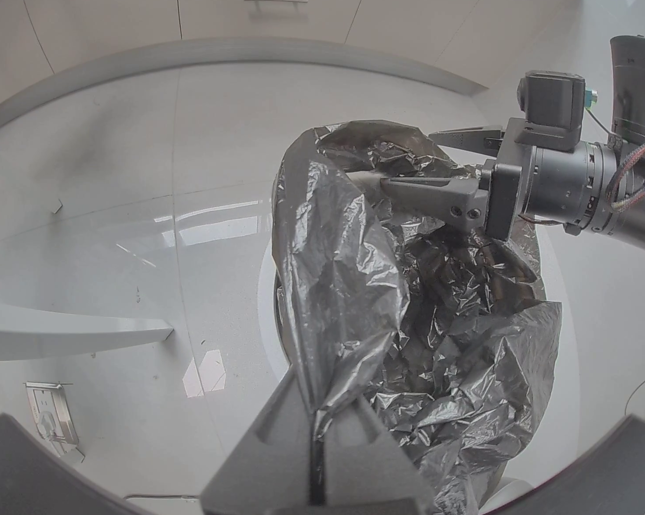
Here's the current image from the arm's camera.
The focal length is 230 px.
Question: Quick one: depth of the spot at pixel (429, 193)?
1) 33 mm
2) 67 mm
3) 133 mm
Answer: 3) 133 mm

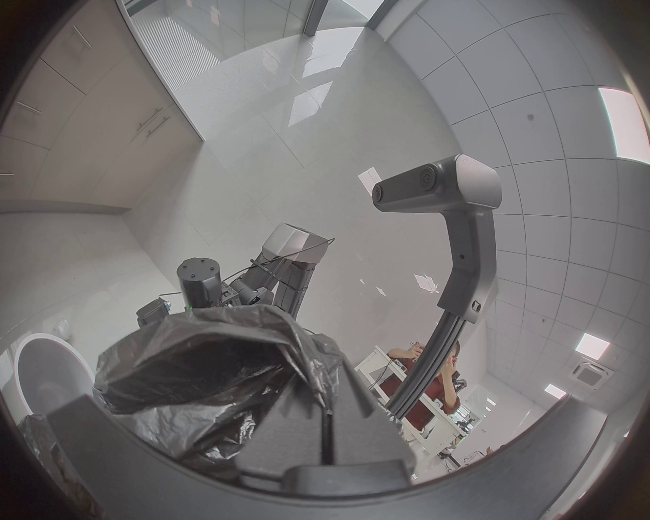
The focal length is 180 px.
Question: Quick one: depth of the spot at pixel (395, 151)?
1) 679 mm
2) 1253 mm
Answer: 2) 1253 mm

